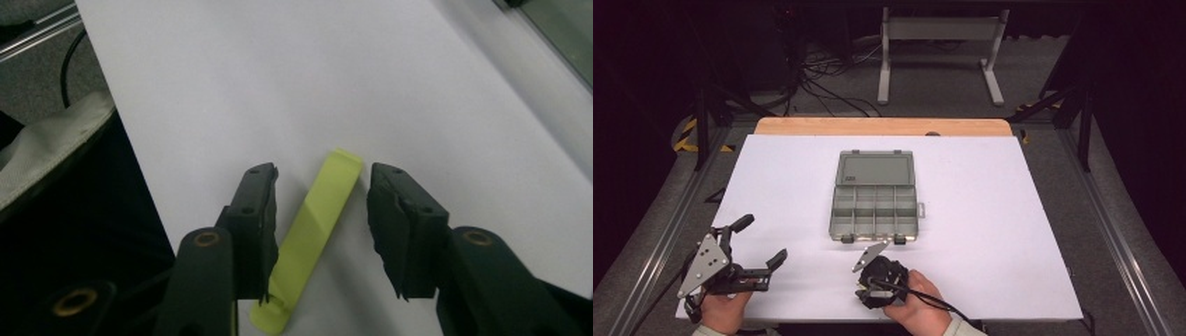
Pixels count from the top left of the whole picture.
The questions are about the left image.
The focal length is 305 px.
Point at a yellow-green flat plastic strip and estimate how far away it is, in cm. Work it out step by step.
Position in the image: (315, 225)
Edge pixels: (288, 233), (321, 249)
Size in the image = sqrt((321 - 288)^2 + (249 - 233)^2) = 37 px
Actual size ≈ 1.2 cm
Distance from the camera = focal length * actual size / size in the image = 305 * 1.2 / 37 = 9.9 cm
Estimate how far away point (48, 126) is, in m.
0.26
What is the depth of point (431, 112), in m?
0.12
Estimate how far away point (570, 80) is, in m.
0.11
